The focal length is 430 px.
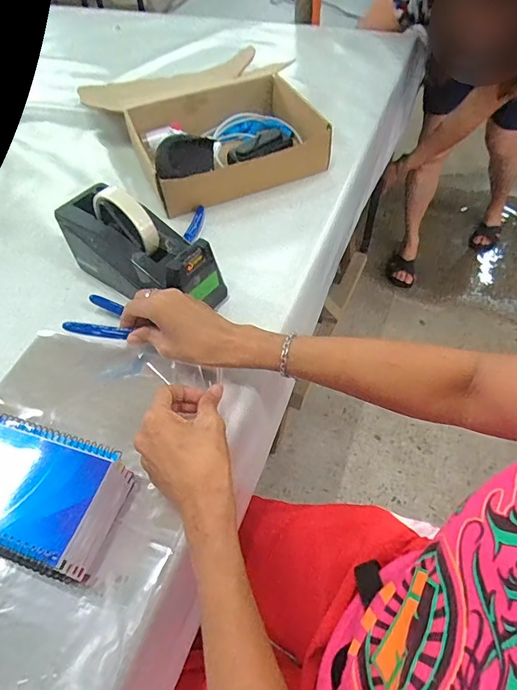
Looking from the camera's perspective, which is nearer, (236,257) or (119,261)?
(119,261)

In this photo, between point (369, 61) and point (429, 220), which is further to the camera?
point (429, 220)

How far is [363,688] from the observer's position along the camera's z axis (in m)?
0.317

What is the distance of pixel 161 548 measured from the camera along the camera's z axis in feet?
1.201

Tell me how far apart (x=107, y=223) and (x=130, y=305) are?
0.114 meters

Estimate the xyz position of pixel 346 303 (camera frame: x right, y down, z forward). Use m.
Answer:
(0.291, -0.138, 1.442)

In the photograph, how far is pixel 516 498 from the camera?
240mm

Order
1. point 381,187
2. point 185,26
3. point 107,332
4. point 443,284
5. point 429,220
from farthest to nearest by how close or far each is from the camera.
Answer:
point 429,220 → point 443,284 → point 381,187 → point 185,26 → point 107,332

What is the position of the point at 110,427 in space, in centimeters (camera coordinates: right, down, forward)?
(-14.9, 8.3, 43.6)

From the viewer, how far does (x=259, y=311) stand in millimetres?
521

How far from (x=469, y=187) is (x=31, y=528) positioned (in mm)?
1912

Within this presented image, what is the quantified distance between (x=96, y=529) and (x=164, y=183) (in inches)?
16.88

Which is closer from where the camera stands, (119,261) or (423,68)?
(119,261)

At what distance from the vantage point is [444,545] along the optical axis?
26.5 cm

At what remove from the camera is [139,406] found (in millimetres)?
446

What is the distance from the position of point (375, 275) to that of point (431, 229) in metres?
0.342

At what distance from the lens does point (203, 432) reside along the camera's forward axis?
0.357 m

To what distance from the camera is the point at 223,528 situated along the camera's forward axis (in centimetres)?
30.5

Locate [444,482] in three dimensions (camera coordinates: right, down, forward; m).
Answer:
(0.499, 0.368, 1.163)

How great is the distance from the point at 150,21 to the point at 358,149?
0.687m

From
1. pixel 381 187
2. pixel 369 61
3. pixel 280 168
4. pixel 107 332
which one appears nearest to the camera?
pixel 107 332

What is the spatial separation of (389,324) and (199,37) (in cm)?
99.2

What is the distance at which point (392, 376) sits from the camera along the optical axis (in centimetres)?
38.6
